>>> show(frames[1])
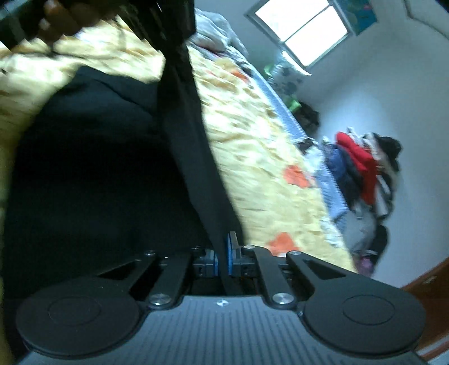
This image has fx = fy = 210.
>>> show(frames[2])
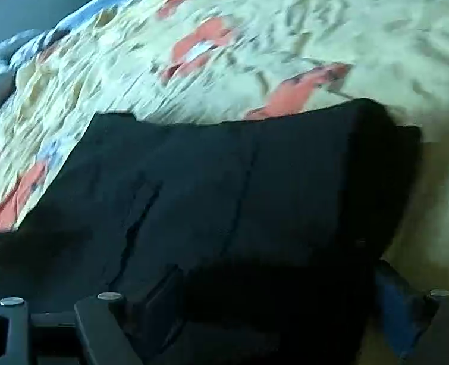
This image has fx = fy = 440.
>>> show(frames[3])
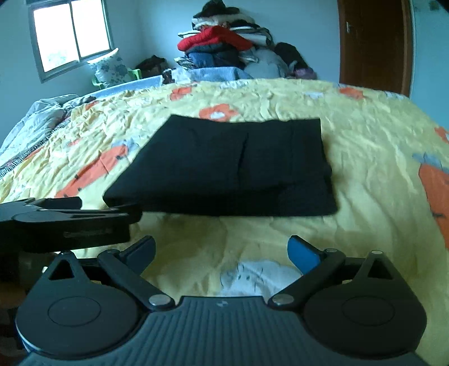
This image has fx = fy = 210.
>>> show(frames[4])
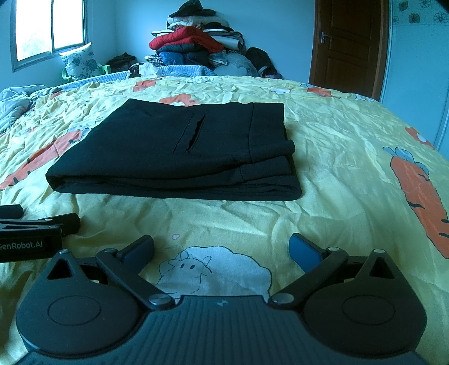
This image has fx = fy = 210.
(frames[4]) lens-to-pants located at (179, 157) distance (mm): 183
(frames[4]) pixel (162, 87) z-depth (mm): 542
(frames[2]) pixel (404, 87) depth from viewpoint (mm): 207
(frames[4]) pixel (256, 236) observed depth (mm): 148
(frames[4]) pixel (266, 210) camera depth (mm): 167
